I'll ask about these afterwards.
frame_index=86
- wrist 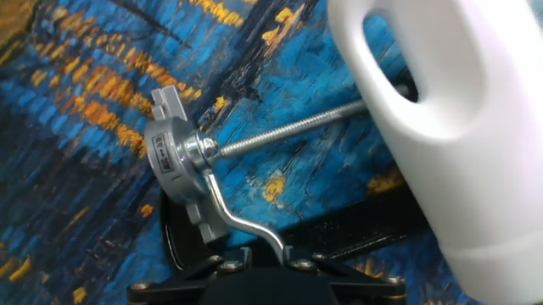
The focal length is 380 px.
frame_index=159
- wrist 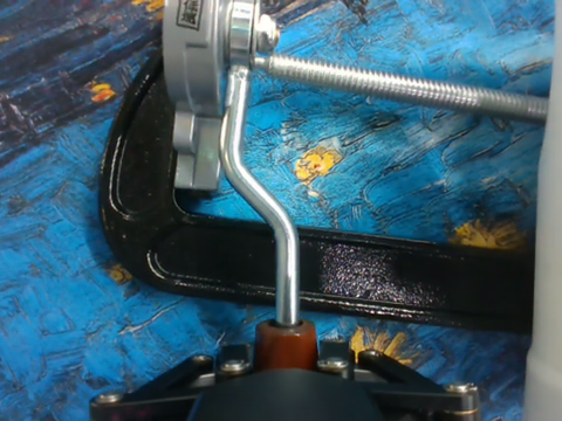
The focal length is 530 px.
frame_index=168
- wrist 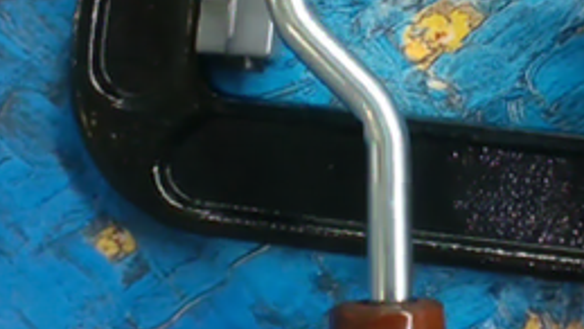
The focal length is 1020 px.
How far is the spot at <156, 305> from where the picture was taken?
33.3 cm
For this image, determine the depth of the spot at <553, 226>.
30.4 cm
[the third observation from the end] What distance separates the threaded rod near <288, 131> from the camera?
34.4 cm
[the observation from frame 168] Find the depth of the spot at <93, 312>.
33.6 cm
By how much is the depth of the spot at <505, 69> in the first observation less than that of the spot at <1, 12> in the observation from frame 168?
9.3 cm
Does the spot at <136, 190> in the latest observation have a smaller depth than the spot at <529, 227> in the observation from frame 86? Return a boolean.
false
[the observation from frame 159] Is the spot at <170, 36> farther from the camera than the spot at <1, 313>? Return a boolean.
false
